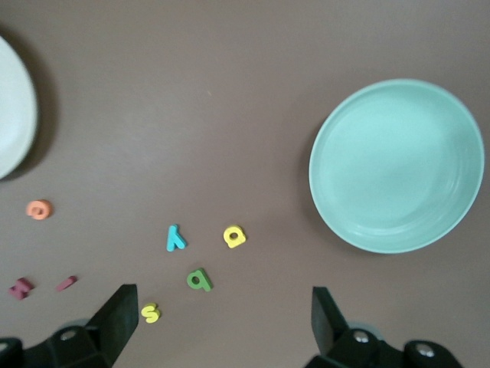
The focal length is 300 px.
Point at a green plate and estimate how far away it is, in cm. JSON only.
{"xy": [397, 165], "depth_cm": 35.7}
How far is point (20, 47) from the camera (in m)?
0.36
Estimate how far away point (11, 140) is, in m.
0.37
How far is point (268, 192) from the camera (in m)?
0.37
